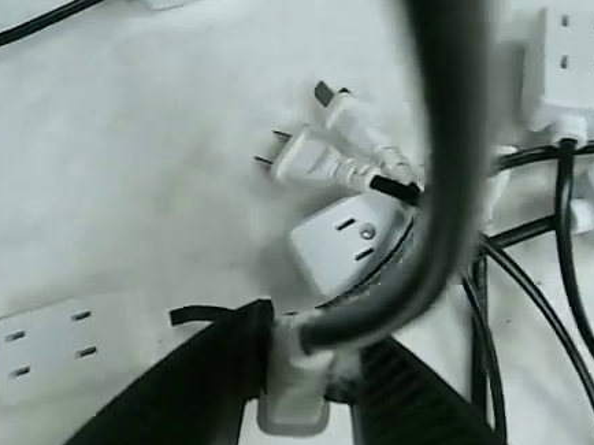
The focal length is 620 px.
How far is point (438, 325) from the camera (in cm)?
21.3
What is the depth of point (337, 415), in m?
0.205
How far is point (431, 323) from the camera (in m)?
0.214
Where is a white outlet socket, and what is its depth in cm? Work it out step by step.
Location: (78, 342)
Edges: (56, 302), (78, 386)
Span in pixels = sqrt((78 - 56)^2 + (386 - 302)^2) = 87 px
True span ≈ 3.1 cm
Distance from the camera = focal length * true span / span in pixels = 620 * 3.1 / 87 = 22.1 cm
